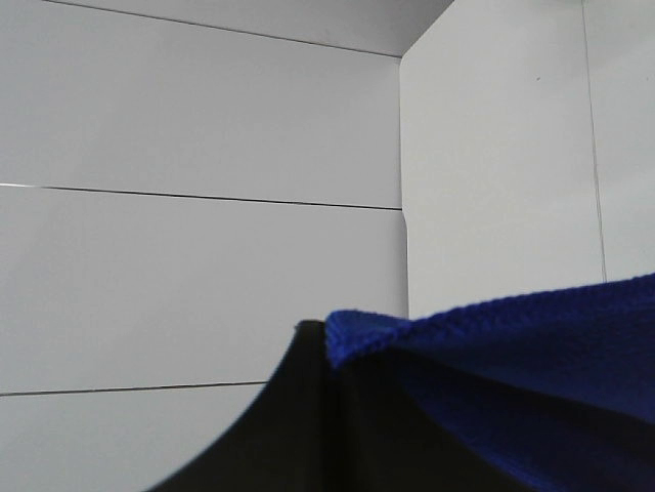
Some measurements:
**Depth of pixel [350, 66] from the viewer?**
1271mm

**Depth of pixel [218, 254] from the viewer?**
1126mm

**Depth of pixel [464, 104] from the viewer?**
1000mm

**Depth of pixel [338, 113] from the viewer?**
1247mm

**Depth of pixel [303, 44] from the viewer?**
1244mm

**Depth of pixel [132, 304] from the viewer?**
1064mm

